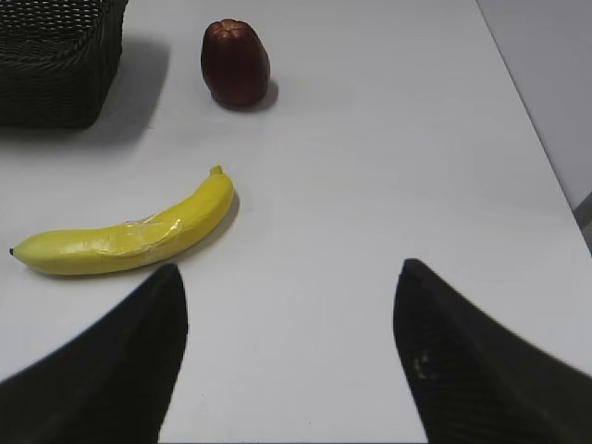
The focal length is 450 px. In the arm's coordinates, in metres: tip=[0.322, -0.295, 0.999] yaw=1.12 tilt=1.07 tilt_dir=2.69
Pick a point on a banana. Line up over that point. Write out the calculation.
Banana: at (130, 236)
Spot straight below the gripper: below the picture
Gap right in the picture ≈ -0.125 m
Gap up in the picture ≈ 0.148 m
Picture right, in the arm's axes = (cos(yaw), sin(yaw)) = (cos(1.12), sin(1.12)) = (0.436, 0.900)
Picture up, in the arm's axes = (-sin(yaw), cos(yaw)) = (-0.900, 0.436)
Move = gap right × picture right + gap up × picture up = -0.125 × (0.436, 0.900) + 0.148 × (-0.900, 0.436) = (-0.188, -0.048) m
Target = tip + move = (0.322, -0.295) + (-0.188, -0.048) = (0.134, -0.343) m
Distance to move = √((-0.188)² + (-0.048)²) = 0.194 m
Already lined up (within 0.02 m)? 0.194 ≥ 0.02, so no
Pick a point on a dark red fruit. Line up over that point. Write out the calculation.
Dark red fruit: at (236, 63)
Spot straight below the gripper: below the picture
Gap right in the picture ≈ -0.051 m
Gap up in the picture ≈ 0.339 m
Picture right, in the arm's axes = (cos(yaw), sin(yaw)) = (cos(1.12), sin(1.12)) = (0.436, 0.900)
Picture up, in the arm's axes = (-sin(yaw), cos(yaw)) = (-0.900, 0.436)
Move = gap right × picture right + gap up × picture up = -0.051 × (0.436, 0.900) + 0.339 × (-0.900, 0.436) = (-0.327, 0.102) m
Target = tip + move = (0.322, -0.295) + (-0.327, 0.102) = (-0.005, -0.193) m
Distance to move = √((-0.327)² + 0.102²) = 0.343 m
Already lined up (within 0.02 m)? 0.343 ≥ 0.02, so no
